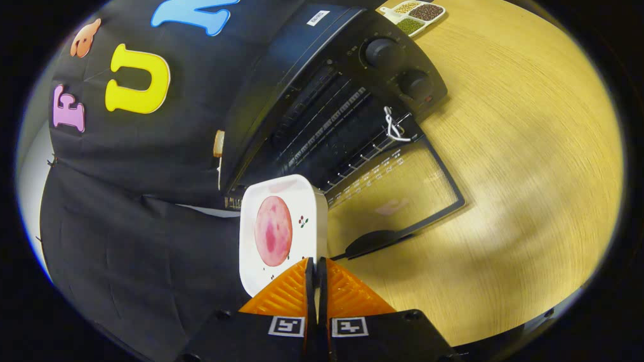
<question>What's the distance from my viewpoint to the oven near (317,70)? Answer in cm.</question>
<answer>Around 15.8 cm.</answer>
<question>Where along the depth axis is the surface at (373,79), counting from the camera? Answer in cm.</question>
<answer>Estimated at 17.6 cm.</answer>
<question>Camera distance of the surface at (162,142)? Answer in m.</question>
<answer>0.590 m or so.</answer>
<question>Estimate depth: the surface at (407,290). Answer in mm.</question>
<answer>The surface at (407,290) sits about 214 mm away.</answer>
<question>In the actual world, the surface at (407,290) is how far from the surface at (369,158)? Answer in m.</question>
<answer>0.217 m or so.</answer>
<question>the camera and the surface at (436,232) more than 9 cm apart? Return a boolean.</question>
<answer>True</answer>
